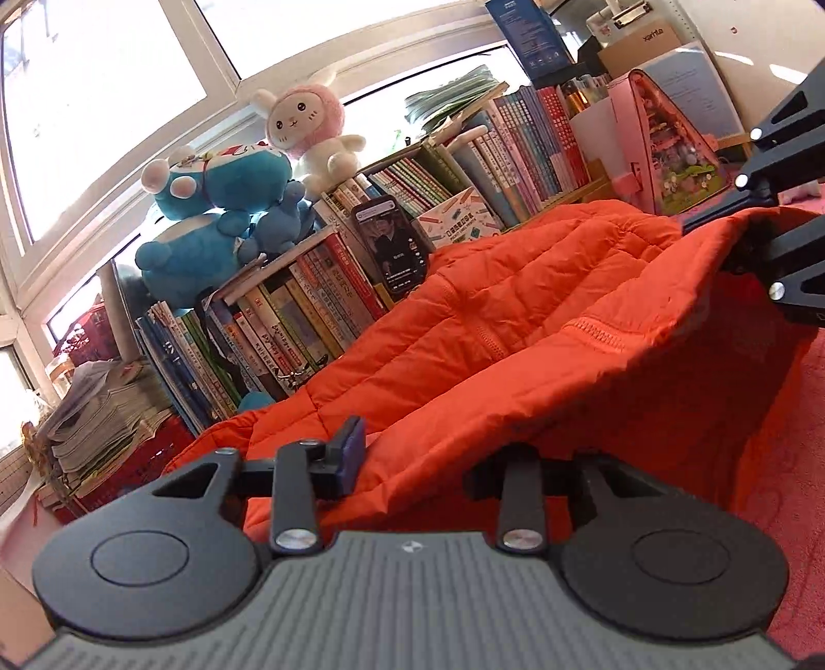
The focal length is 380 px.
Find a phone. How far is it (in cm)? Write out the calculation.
Position in the image: (388, 233)
Endpoints: (372, 255), (418, 233)
Apparent size = √((418 − 372)² + (255 − 233)²) = 51 px
Real size ≈ 8.1 cm
Distance = focal length × real size / apparent size = 380 × 8.1 / 51 = 60.4 cm
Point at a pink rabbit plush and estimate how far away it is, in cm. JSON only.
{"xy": [304, 119], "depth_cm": 58.2}
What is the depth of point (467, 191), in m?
0.583
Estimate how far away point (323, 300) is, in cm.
58.3
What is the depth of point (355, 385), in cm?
30.3
